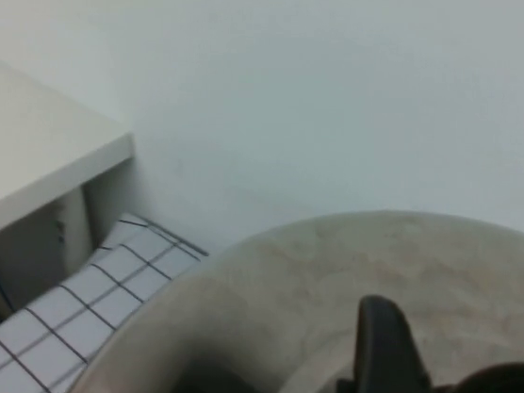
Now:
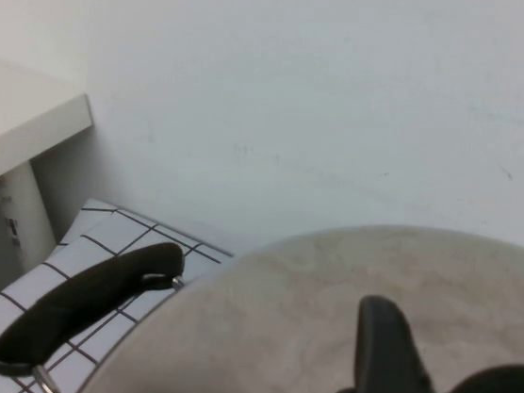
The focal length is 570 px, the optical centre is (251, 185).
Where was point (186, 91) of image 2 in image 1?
[213, 149]
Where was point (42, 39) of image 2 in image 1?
[101, 87]
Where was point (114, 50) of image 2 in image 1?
[160, 108]
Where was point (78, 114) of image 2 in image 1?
[122, 147]
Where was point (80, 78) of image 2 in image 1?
[128, 122]
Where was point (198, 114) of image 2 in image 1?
[221, 166]
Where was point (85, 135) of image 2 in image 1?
[126, 164]
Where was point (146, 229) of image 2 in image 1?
[171, 245]
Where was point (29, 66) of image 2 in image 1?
[86, 104]
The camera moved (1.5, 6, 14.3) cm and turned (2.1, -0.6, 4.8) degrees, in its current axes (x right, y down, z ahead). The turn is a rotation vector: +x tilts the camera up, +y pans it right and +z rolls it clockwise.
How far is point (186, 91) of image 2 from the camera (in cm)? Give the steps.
Same point in image 1: (213, 149)
Lens distortion: small
Corrected for the turn = (213, 149) rotated by (-2.1, 0.6, -4.8) degrees = (217, 173)
Disparity in y = 173 - 91 = 82 px
Pixels from centre = 173 - 185 = -12 px
Depth = (focal length * move down - pixels from centre * move ahead) / disparity = (570 * 6 - (-12) * 14.3) / 82 = (3420 - (-171.6)) / 82 = 3591.6 / 82 = 43.8 cm
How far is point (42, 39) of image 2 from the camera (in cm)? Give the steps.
Same point in image 1: (101, 87)
Lens distortion: small
Corrected for the turn = (101, 87) rotated by (-2.1, 0.6, -4.8) degrees = (101, 121)
Disparity in y = 121 - 39 = 82 px
Pixels from centre = 121 - 185 = -64 px
Depth = (focal length * move down - pixels from centre * move ahead) / disparity = (570 * 6 - (-64) * 14.3) / 82 = (3420 - (-915.2)) / 82 = 4335.2 / 82 = 52.9 cm
